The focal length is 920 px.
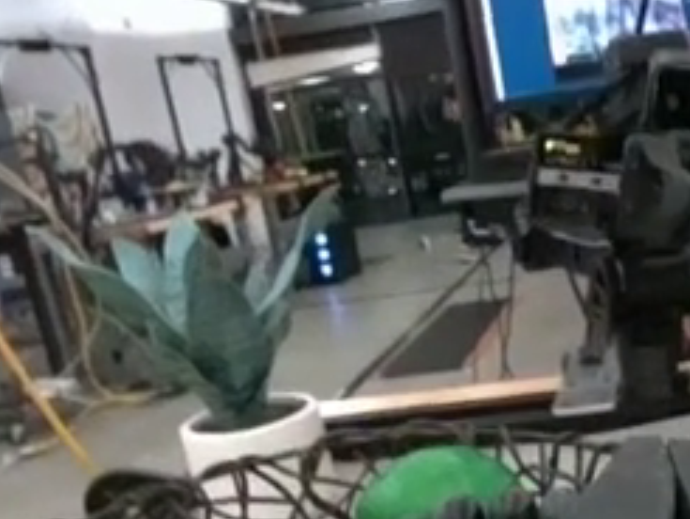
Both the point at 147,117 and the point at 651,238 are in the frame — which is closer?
the point at 651,238

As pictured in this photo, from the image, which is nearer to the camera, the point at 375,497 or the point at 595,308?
the point at 375,497

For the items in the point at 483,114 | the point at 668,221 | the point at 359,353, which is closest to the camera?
the point at 668,221

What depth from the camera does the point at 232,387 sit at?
0.678 meters

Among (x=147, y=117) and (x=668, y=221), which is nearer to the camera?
(x=668, y=221)

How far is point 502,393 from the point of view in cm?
80.8

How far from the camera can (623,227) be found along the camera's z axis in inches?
20.91

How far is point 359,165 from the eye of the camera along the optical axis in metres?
6.331

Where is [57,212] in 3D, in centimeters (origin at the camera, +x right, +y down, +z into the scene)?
(-144.7, -22.7, 530.8)

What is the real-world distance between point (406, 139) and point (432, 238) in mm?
680

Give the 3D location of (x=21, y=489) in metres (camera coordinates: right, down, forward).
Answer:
(-1.243, 0.918, 3.950)

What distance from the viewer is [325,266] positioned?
6601 mm

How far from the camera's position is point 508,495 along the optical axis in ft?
0.975

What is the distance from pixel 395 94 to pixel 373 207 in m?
0.763

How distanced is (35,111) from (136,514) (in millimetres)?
5487

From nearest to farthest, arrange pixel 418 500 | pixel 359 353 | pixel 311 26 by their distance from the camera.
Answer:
pixel 418 500, pixel 359 353, pixel 311 26

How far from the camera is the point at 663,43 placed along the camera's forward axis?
58.2 centimetres

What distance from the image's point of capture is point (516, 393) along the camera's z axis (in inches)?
31.19

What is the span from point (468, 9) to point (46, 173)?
429.0cm

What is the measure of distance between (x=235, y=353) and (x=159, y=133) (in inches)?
222.99

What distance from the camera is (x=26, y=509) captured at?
12.133ft

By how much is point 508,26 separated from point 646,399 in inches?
36.62

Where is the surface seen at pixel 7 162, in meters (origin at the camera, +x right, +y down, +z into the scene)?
(-1.665, -0.479, 5.262)
